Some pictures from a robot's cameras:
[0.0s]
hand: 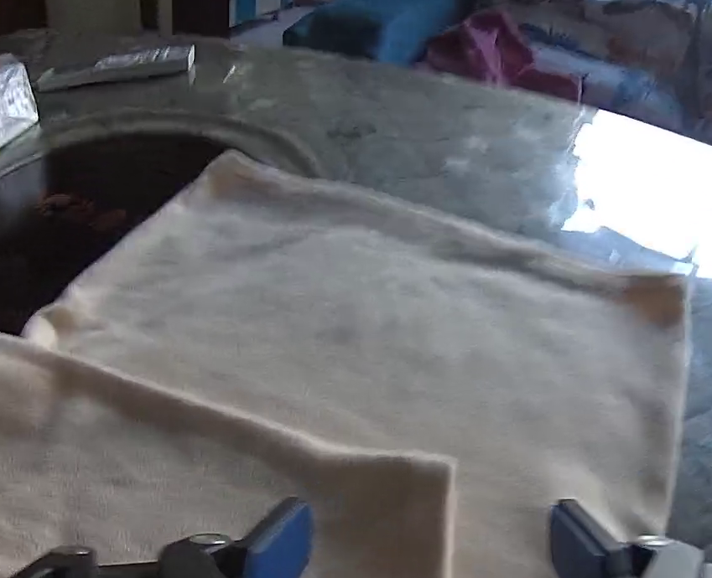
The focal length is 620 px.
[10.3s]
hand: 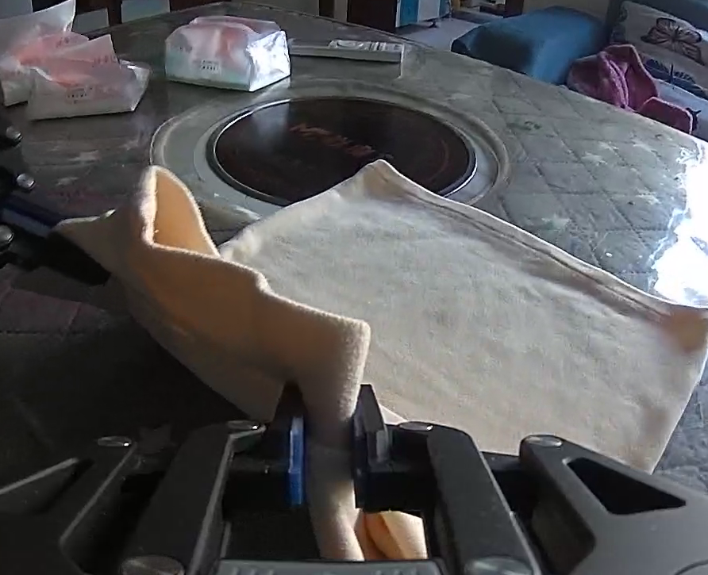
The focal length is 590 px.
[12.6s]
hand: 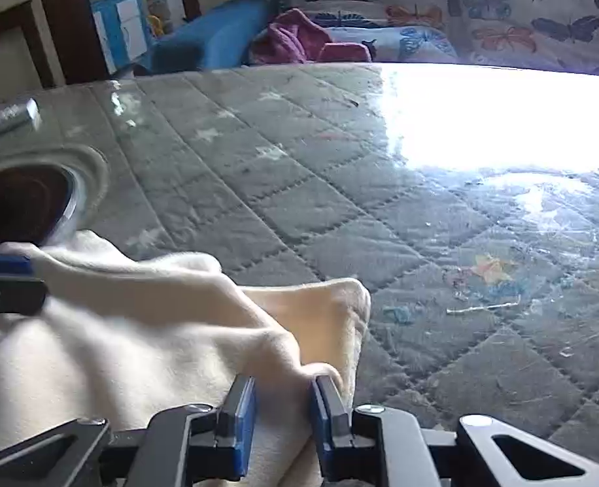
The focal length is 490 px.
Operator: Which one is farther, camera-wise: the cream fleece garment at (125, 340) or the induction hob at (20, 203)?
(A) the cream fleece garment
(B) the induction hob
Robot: (B)
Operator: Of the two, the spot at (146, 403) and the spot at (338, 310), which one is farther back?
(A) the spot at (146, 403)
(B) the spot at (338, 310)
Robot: (B)
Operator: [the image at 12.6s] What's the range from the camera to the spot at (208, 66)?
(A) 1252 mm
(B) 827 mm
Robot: (A)
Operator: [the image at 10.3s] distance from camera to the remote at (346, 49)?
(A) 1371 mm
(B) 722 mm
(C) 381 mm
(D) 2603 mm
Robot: (B)
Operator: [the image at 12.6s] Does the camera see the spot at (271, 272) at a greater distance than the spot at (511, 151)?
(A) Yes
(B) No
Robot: (B)
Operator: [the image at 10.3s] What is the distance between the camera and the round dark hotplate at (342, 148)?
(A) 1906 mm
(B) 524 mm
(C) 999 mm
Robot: (B)
